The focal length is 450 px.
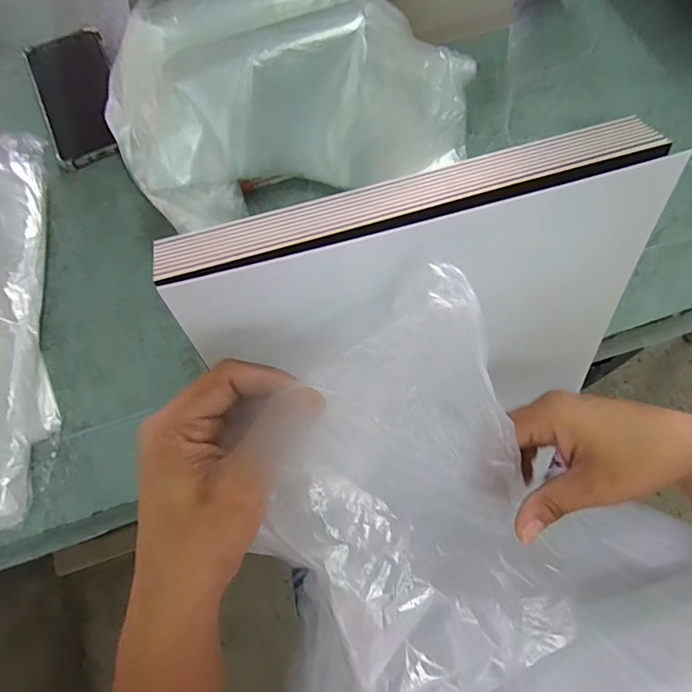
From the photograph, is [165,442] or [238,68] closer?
[165,442]

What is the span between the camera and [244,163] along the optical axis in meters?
0.398

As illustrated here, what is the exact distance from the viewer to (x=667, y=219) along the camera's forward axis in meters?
0.391

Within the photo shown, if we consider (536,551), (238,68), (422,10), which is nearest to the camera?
(536,551)

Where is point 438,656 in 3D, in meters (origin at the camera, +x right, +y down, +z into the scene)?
(0.040, 0.134, 0.192)

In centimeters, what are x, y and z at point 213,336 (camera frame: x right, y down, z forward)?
(-5.9, -0.4, 21.0)

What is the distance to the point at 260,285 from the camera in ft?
0.719

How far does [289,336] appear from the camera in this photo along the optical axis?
0.731 feet

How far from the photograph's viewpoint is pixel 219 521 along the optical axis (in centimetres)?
19.2

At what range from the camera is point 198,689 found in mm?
232

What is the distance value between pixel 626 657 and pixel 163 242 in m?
0.287

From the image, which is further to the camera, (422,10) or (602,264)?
(422,10)

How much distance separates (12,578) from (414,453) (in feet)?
4.849

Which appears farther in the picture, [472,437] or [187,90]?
[187,90]

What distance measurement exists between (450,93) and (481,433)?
0.322m

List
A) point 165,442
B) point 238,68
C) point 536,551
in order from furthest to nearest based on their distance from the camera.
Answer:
point 238,68 > point 536,551 > point 165,442

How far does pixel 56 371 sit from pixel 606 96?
58.0 centimetres

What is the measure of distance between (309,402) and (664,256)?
35.9 centimetres

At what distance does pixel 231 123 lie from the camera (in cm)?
37.6

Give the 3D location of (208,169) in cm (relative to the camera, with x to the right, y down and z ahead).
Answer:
(-11.3, -14.6, 38.7)

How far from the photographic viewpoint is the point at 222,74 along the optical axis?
355 millimetres

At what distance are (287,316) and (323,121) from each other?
0.800ft

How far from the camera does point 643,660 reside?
194 millimetres
